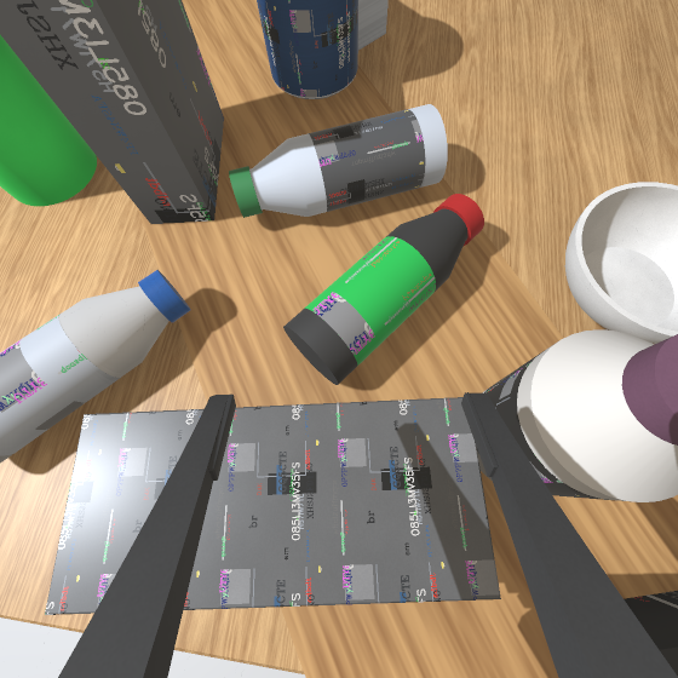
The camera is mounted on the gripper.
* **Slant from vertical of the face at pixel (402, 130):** 77°
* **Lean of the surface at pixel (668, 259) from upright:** 39°
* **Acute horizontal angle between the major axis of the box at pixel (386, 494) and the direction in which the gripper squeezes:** 1°
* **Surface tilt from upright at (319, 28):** 0°
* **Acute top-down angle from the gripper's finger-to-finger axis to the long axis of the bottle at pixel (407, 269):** 44°
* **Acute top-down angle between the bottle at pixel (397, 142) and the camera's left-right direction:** 16°
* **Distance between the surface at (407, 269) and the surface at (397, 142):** 8.8cm
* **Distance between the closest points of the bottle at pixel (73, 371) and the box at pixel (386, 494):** 1.6cm
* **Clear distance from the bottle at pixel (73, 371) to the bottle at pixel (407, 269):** 6.0cm
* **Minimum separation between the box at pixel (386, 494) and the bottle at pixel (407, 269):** 1.3cm
